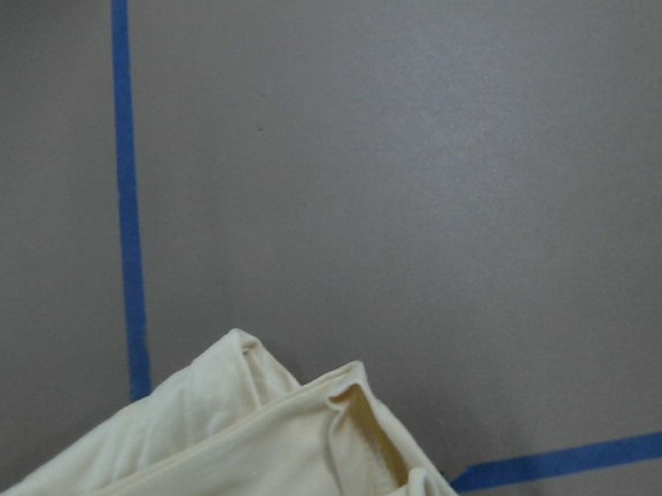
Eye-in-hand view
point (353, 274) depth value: 257 mm
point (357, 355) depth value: 244 mm
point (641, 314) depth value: 239 mm
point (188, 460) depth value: 214 mm
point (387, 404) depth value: 236 mm
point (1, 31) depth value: 326 mm
